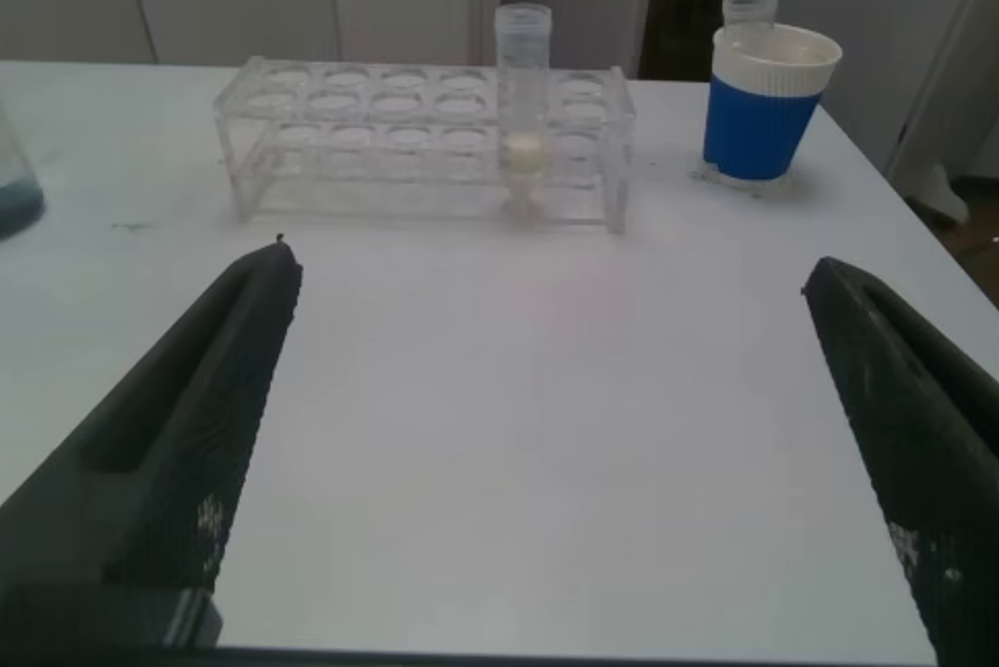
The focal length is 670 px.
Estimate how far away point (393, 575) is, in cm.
24.3
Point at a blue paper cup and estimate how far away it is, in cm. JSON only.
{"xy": [770, 75], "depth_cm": 39.8}
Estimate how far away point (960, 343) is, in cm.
34.1
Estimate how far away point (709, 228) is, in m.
0.417
